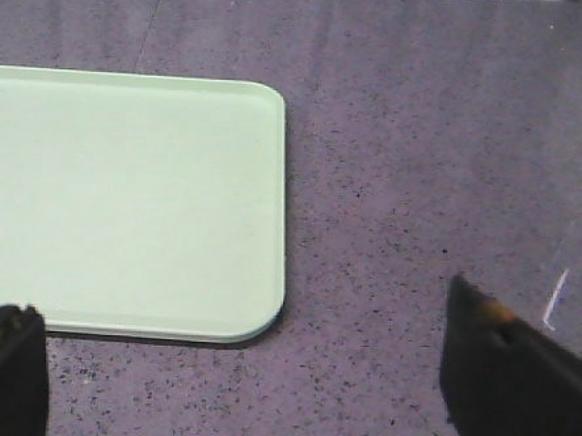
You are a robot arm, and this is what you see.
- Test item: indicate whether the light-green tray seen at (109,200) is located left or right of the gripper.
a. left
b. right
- a
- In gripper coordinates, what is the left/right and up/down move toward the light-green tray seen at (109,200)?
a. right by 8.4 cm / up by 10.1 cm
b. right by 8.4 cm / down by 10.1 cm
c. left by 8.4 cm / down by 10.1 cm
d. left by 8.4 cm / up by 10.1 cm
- c
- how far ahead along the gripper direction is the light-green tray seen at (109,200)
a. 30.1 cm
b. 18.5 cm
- a
